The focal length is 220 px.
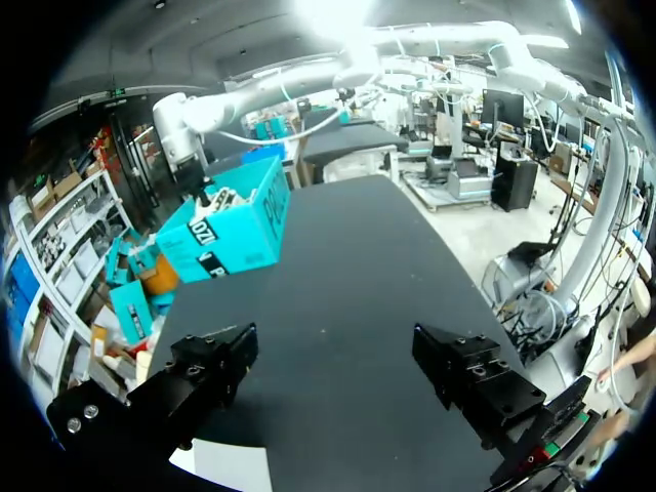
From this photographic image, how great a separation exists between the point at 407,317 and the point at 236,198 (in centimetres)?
53.2

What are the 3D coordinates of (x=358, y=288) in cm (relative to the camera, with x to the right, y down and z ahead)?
(4.4, 6.6, 38.6)

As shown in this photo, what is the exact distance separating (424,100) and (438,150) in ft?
5.971

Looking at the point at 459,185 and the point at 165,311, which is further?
the point at 459,185

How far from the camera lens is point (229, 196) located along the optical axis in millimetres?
552

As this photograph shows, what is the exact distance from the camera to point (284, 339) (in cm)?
32.9

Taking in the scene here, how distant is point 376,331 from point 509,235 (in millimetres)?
1830

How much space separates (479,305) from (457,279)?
0.229 feet

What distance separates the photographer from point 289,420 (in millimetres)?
222

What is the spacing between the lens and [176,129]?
37.3 centimetres

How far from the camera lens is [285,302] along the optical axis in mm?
389

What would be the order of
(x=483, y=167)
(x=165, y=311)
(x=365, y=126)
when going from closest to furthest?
(x=165, y=311) → (x=483, y=167) → (x=365, y=126)

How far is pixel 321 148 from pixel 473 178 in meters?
1.394

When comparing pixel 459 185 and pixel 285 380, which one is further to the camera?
pixel 459 185

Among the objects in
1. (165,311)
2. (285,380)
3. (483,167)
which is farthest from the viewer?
(483,167)

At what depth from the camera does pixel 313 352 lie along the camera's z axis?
0.304 meters

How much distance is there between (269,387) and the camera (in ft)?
0.865

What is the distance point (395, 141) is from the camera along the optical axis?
1.276 m

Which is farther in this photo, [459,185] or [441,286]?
[459,185]

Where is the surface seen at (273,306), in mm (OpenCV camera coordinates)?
(-114, 103, 386)

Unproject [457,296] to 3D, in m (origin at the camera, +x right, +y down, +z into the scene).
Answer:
(0.214, 0.078, 0.326)

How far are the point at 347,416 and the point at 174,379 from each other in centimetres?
24.9

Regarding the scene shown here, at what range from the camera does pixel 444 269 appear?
38.0cm
